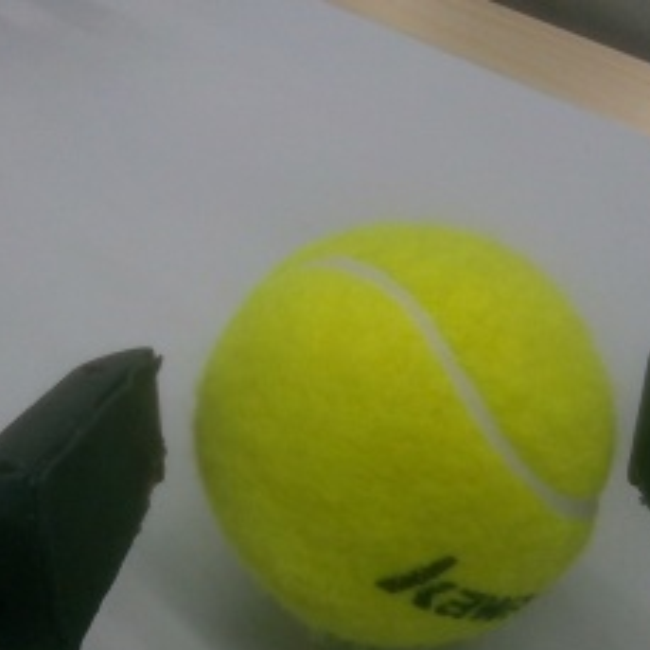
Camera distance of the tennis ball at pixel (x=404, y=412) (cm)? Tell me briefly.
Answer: In camera coordinates, the tennis ball at pixel (x=404, y=412) has a depth of 7.1 cm.
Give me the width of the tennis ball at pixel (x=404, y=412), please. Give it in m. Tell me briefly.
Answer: The tennis ball at pixel (x=404, y=412) has a width of 0.051 m.
